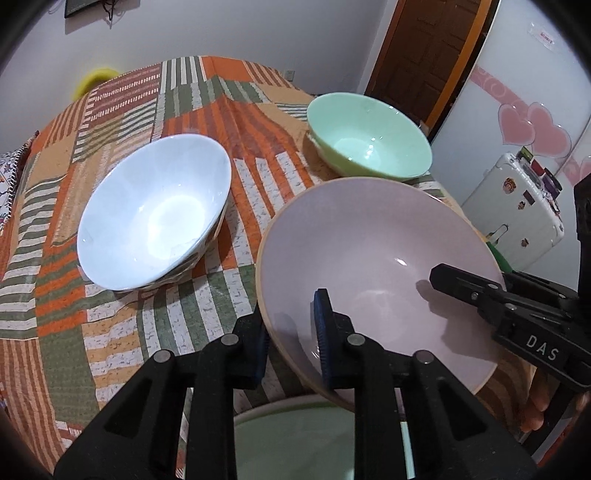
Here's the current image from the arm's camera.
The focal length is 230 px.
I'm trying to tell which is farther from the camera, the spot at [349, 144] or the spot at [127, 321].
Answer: Farther: the spot at [349, 144]
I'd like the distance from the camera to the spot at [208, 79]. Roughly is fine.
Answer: It's about 34 centimeters away.
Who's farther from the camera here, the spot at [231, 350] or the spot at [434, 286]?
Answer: the spot at [434, 286]
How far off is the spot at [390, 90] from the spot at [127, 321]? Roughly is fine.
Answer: It's about 217 centimeters.
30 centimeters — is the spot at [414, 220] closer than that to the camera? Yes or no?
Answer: yes
